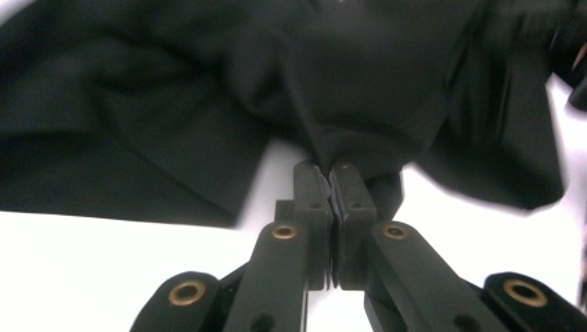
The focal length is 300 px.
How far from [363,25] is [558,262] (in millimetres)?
235

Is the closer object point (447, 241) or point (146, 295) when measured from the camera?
point (146, 295)

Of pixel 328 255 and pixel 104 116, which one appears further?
pixel 104 116

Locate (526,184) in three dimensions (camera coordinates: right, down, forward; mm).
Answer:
(144, 11, 184)

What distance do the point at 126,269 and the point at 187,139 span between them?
6.3cm

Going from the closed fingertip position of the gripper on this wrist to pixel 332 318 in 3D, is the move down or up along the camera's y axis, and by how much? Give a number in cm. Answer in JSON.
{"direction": "down", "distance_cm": 6.5}

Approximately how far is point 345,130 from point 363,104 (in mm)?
17

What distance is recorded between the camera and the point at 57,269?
0.11 metres

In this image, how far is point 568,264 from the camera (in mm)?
227

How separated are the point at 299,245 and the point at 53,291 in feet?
0.34

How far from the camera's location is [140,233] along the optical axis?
124mm

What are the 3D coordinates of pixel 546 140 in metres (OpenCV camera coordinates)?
(0.152, -0.016, 0.179)

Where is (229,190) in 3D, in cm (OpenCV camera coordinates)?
(-3.0, 1.1, 14.2)

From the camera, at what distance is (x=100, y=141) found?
0.12 m

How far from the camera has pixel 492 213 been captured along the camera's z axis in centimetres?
22.4

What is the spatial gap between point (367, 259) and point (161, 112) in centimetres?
12.3

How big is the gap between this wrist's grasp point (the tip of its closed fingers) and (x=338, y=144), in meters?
0.03

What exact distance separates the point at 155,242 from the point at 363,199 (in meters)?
0.10

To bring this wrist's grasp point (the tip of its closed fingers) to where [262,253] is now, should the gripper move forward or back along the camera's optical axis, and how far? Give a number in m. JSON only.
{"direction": "back", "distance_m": 0.049}

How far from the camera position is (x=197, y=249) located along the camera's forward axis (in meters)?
0.13

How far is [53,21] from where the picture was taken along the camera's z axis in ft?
0.43

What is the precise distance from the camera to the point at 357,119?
14.5 centimetres

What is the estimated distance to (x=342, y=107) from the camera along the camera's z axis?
0.460 ft

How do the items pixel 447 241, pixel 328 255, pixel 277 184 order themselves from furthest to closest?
pixel 447 241 → pixel 277 184 → pixel 328 255

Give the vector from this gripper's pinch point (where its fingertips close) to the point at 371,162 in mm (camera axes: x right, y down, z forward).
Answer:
(28, -9, 30)

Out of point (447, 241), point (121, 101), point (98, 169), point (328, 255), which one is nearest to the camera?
point (328, 255)

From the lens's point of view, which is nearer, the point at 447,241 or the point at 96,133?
the point at 96,133
